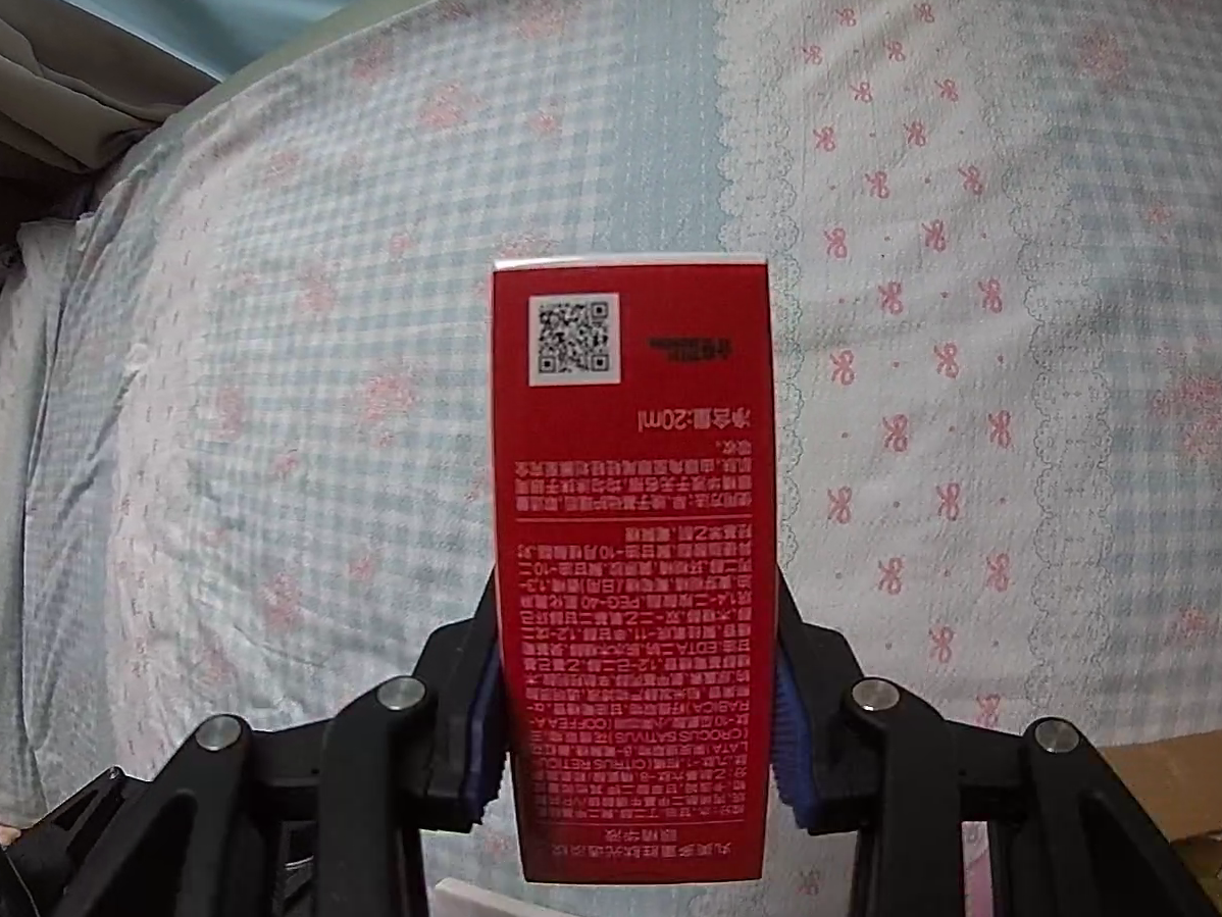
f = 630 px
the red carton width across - 37 millimeters.
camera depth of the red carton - 80 millimeters.
